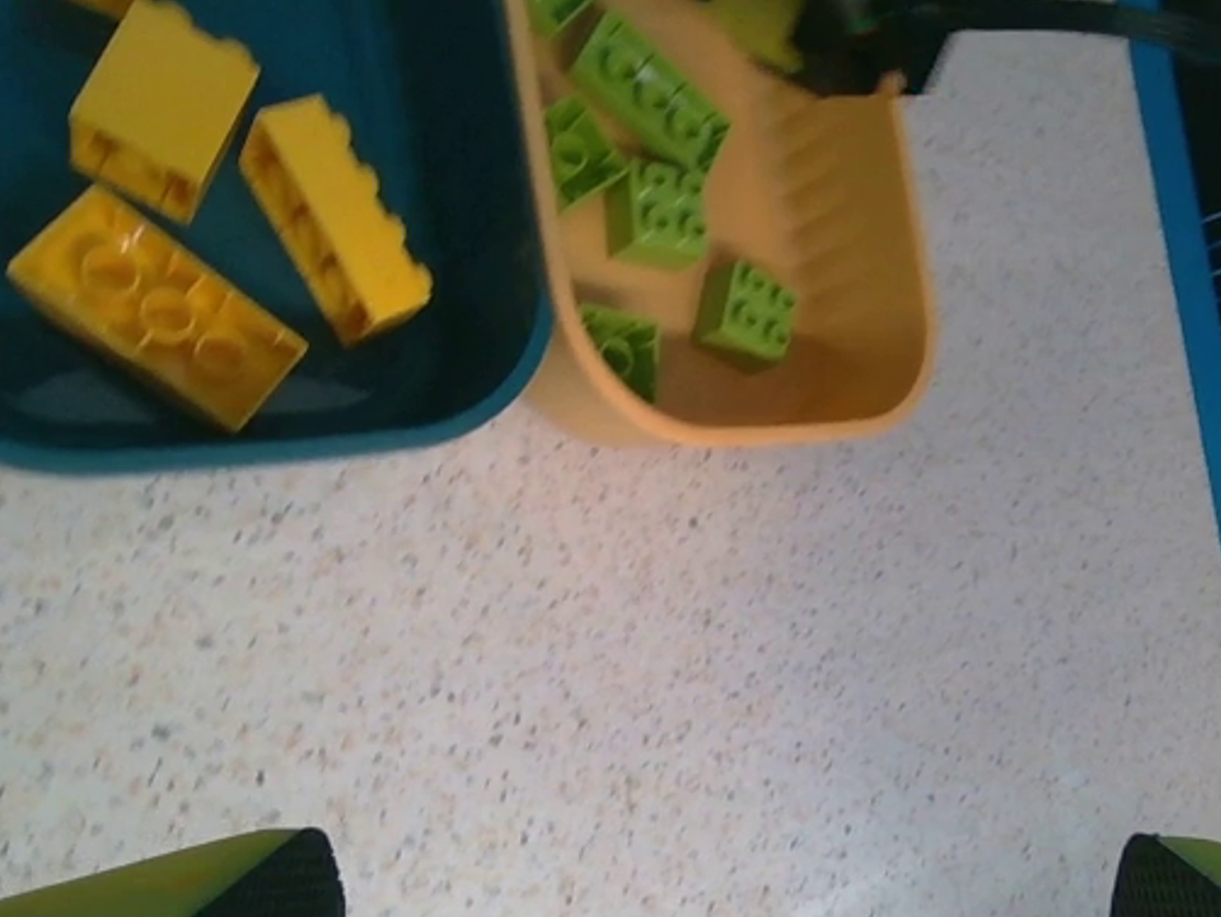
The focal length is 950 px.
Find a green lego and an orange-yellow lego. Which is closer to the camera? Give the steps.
Green lego: pixel (619, 66), depth ≈ 35.2 cm
Orange-yellow lego: pixel (105, 273), depth ≈ 24.2 cm
Depths: 24.2 < 35.2
Closer: orange-yellow lego
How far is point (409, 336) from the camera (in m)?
0.305
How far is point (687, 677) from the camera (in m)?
0.356
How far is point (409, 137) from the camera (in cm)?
31.1
